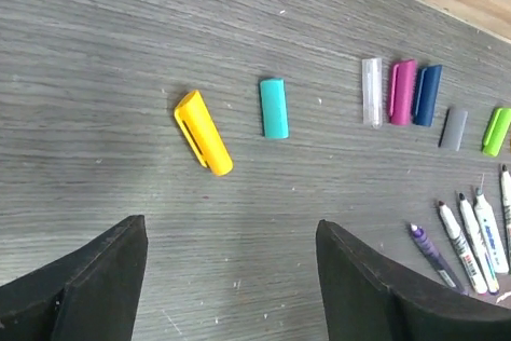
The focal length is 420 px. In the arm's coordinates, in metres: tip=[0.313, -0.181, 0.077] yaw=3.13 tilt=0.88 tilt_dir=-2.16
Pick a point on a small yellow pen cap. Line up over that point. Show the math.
Small yellow pen cap: at (191, 114)
Spot straight below the gripper: (159, 194)
Offset right in the image: about 0.011 m
Offset up in the image: about 0.037 m
Image right, in the arm's axes = (cos(yaw), sin(yaw)) = (cos(3.13), sin(3.13)) = (-1.000, 0.012)
Image up, in the arm's axes = (-sin(yaw), cos(yaw)) = (-0.012, -1.000)
Move = offset right * image right + offset up * image up = 0.011 * (-1.000, 0.012) + 0.037 * (-0.012, -1.000) = (-0.011, -0.037) m
New position = tip + move = (0.313, -0.181) + (-0.011, -0.037) = (0.302, -0.218) m
Length of the move = sqrt((-0.011)^2 + (-0.037)^2) = 0.039 m
Lined up before the move (within 0.02 m)? 0.039 >= 0.02, so no
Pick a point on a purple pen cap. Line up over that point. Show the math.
Purple pen cap: at (400, 104)
Spot straight below the gripper: (159, 194)
Offset right in the image: about 0.161 m
Offset up in the image: about 0.043 m
Image right, in the arm's axes = (cos(yaw), sin(yaw)) = (cos(3.13), sin(3.13)) = (-1.000, 0.012)
Image up, in the arm's axes = (-sin(yaw), cos(yaw)) = (-0.012, -1.000)
Move = offset right * image right + offset up * image up = 0.161 * (-1.000, 0.012) + 0.043 * (-0.012, -1.000) = (-0.162, -0.041) m
New position = tip + move = (0.313, -0.181) + (-0.162, -0.041) = (0.151, -0.222) m
Length of the move = sqrt((-0.162)^2 + (-0.041)^2) = 0.167 m
Lined up before the move (within 0.02 m)? 0.167 >= 0.02, so no
